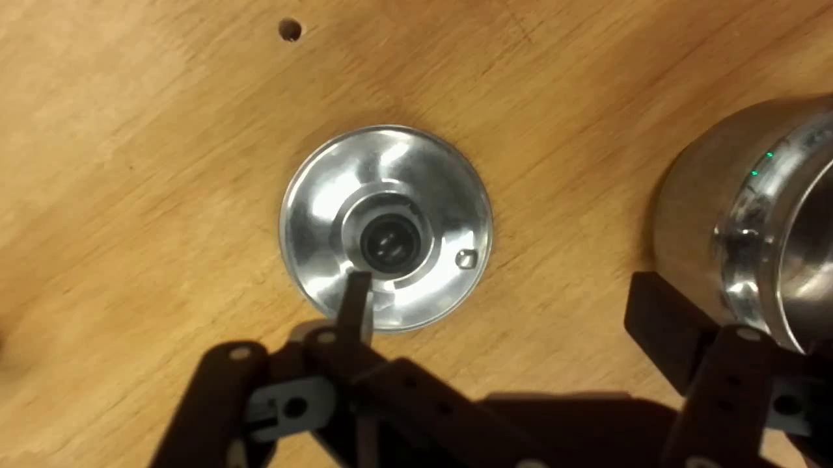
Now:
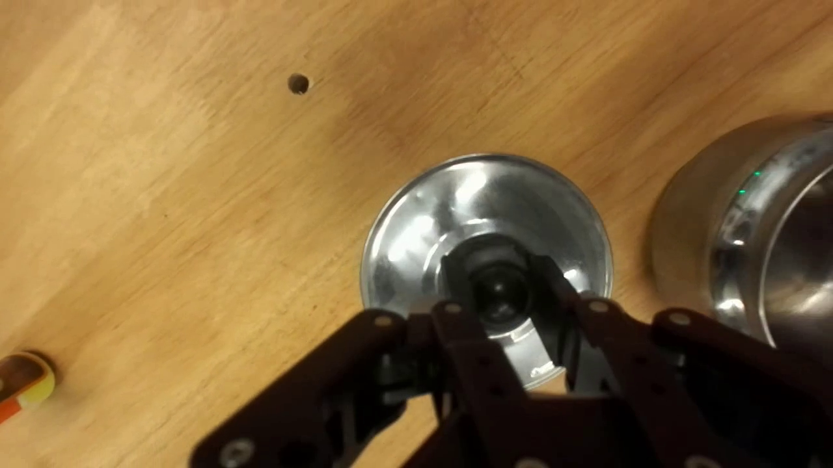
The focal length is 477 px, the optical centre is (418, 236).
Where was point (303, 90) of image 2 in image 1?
[295, 37]
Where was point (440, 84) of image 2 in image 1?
[445, 41]
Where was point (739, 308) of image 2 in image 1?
[753, 291]
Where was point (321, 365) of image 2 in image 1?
on the gripper
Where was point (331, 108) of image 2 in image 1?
[325, 59]
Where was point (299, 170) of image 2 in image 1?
[286, 126]
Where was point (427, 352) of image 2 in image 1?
on the gripper
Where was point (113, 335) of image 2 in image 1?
[63, 301]
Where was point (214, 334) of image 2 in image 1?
[180, 303]
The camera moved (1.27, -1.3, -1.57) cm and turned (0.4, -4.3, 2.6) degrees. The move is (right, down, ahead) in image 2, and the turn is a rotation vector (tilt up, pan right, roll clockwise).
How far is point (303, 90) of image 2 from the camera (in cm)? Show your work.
Match in image 1: (295, 37)
Lens distortion: small
Corrected for the turn = (295, 37) rotated by (-0.4, 4.3, -2.6) degrees = (324, 49)
Parallax in y = 49 - 90 = -41 px
Pixels from centre = 49 - 236 = -187 px
Depth = (focal length · move down - pixels from centre · move ahead) / parallax = (477 · (-1.3) - (-187) · (-1.57)) / (-41) = (-620.1 - 293.59) / (-41) = -913.69 / (-41) = 22.3 cm
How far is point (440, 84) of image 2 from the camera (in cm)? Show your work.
Match in image 1: (445, 41)
Lens distortion: small
Corrected for the turn = (445, 41) rotated by (-0.4, 4.3, -2.6) degrees = (472, 42)
Parallax in y = 42 - 84 = -42 px
Pixels from centre = 42 - 236 = -194 px
Depth = (focal length · move down - pixels from centre · move ahead) / parallax = (477 · (-1.3) - (-194) · (-1.57)) / (-42) = (-620.1 - 304.58) / (-42) = -924.68 / (-42) = 22.0 cm
